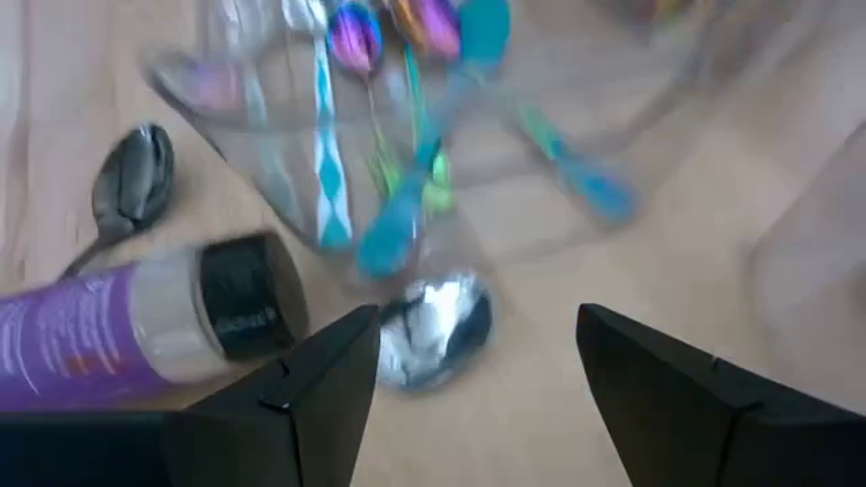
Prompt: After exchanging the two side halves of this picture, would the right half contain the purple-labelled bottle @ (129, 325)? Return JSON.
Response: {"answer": "yes"}

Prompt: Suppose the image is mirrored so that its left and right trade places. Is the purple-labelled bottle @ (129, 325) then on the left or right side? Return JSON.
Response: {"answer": "right"}

